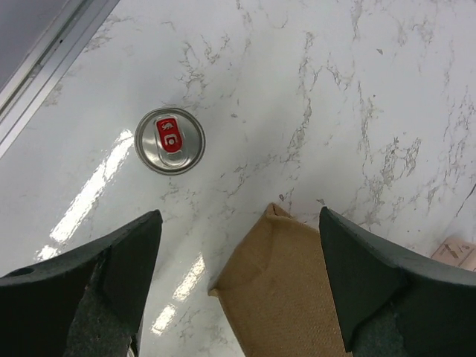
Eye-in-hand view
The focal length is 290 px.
The silver can located at [169, 134], left or right of the fingertips, and how much?
Options: left 5 cm | right 5 cm
left 5 cm
How far forward must the end effector still travel before its fingertips draw even with the silver can located at [169, 134]?
Options: 18 cm | 8 cm
8 cm
